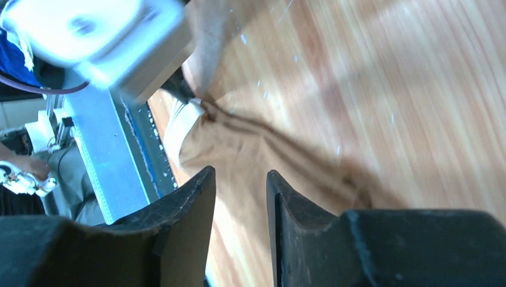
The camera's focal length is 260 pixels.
Projected onto the approach axis, the distance from the fingertips to the brown cloth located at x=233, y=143 comes to seven centimetres.
With the gripper as reference, the brown cloth sits to the left.
